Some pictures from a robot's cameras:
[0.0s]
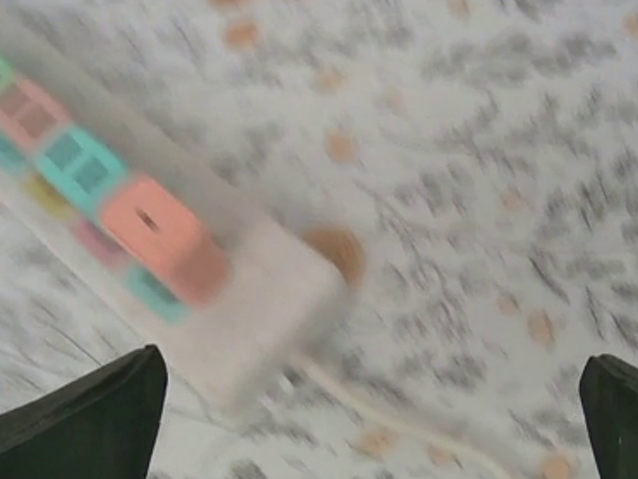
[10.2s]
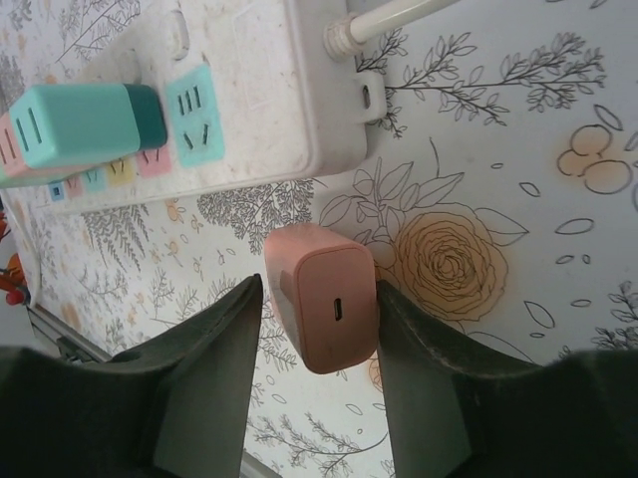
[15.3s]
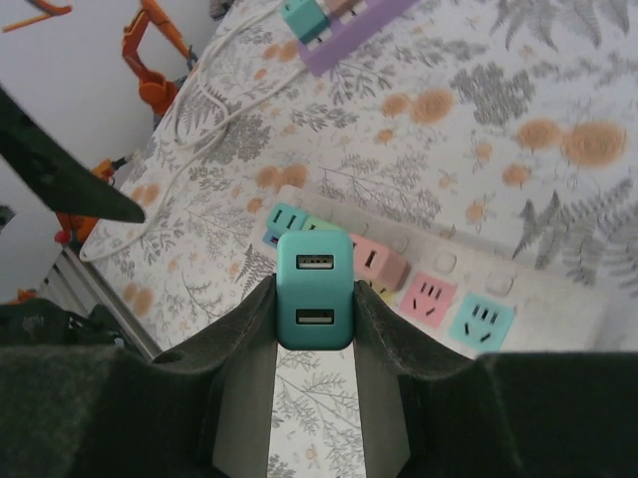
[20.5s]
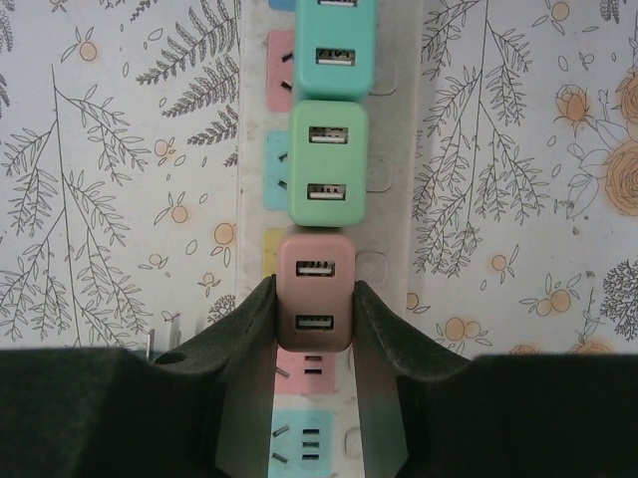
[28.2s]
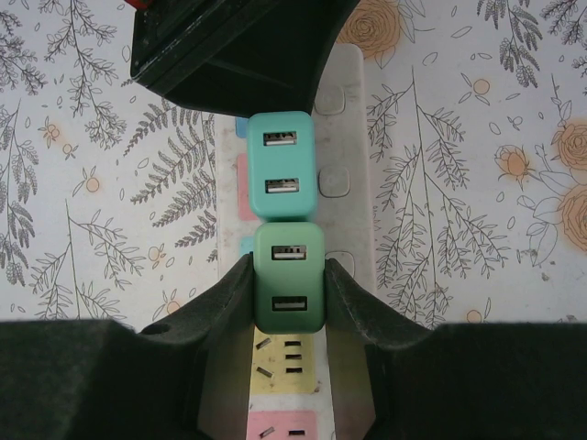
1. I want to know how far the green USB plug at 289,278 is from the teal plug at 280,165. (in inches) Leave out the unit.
1.6
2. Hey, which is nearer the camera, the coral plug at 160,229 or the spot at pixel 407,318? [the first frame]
coral plug at 160,229
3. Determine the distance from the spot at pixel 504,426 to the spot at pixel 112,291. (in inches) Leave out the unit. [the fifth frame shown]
8.7
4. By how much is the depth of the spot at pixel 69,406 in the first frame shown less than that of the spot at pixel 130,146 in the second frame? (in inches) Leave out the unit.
1.9
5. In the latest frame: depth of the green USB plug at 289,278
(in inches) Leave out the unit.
5.0
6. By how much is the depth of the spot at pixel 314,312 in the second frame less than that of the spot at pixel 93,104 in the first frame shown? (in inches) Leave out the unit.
11.2
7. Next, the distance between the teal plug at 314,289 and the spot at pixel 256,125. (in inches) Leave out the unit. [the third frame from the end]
17.7
